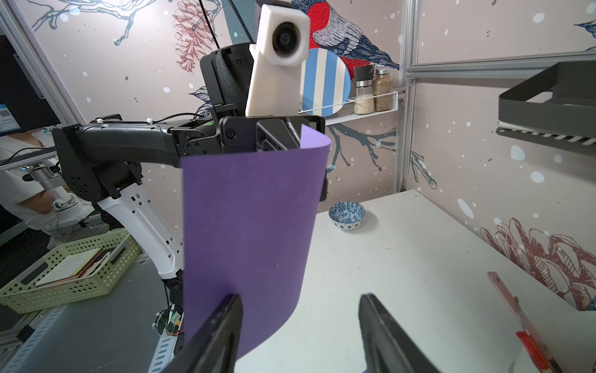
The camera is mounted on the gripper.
Distance of the purple paper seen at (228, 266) from the gripper fingertips (millimetres)?

roughly 37 millimetres

